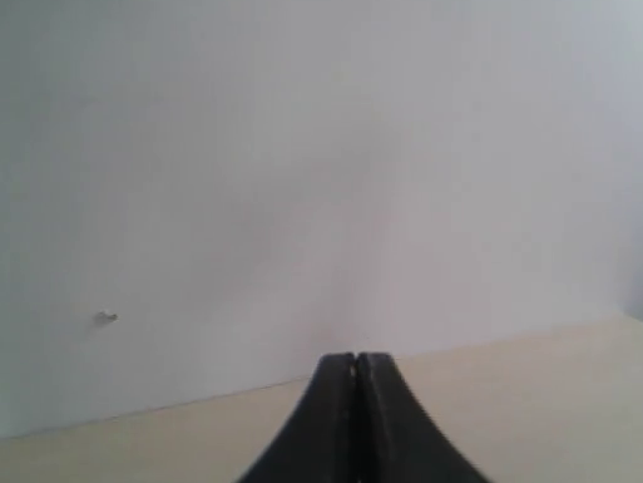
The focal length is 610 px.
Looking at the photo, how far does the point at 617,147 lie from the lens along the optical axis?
99.4 cm

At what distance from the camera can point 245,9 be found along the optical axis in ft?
2.210

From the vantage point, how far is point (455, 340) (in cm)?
93.5

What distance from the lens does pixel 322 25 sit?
717 mm

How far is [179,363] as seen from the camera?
0.741m

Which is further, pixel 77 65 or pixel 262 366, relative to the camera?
pixel 262 366

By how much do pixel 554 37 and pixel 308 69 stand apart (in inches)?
15.55

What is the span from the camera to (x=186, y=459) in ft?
2.118

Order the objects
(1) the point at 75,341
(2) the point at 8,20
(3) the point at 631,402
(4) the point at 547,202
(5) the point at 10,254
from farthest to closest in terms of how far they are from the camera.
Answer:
(4) the point at 547,202, (3) the point at 631,402, (1) the point at 75,341, (5) the point at 10,254, (2) the point at 8,20

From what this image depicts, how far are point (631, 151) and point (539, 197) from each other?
20.7 centimetres

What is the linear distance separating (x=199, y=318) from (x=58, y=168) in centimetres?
22.8

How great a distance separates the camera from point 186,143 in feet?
2.232

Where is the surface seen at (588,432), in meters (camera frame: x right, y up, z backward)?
(0.310, -0.221, -0.713)

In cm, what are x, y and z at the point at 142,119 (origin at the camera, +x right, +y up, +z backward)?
(-18.6, 12.7, -65.4)

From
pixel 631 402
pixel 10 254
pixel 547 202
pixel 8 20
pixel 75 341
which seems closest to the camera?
pixel 8 20

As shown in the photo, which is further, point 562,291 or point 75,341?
point 562,291

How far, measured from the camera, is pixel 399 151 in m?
0.805

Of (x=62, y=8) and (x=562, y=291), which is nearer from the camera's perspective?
(x=62, y=8)

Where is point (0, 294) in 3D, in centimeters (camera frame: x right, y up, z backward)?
(-31.9, -5.2, -63.7)

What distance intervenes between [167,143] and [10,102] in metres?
0.148

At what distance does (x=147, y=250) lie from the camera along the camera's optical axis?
69.1 centimetres

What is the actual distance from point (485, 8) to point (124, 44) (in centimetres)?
46.8

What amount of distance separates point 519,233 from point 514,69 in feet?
0.808
